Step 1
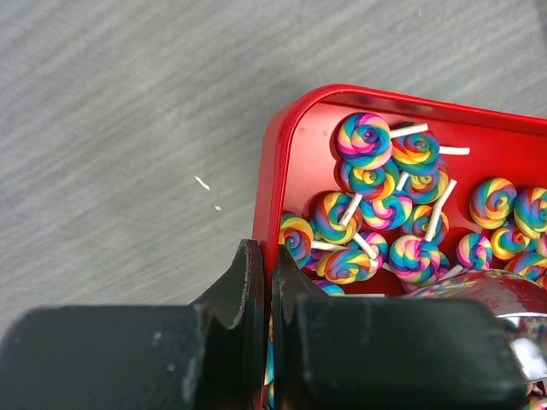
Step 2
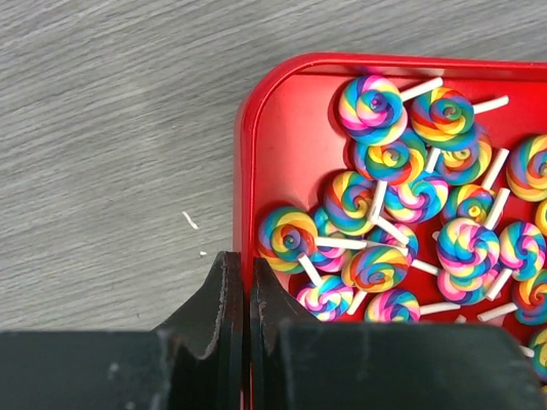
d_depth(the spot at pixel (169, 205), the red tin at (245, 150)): 6.3cm
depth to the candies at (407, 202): 16.4cm
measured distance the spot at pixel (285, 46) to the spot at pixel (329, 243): 8.9cm
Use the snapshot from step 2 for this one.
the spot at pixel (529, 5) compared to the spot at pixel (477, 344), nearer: the spot at pixel (477, 344)
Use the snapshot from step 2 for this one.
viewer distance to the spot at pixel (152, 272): 20.2cm
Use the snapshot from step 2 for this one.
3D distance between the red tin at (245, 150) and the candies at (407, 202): 7.3cm
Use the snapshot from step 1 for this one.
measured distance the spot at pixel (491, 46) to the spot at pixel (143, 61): 19.0cm
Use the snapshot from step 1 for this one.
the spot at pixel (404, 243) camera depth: 16.9cm
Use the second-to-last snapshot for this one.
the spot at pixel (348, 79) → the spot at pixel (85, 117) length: 15.7cm
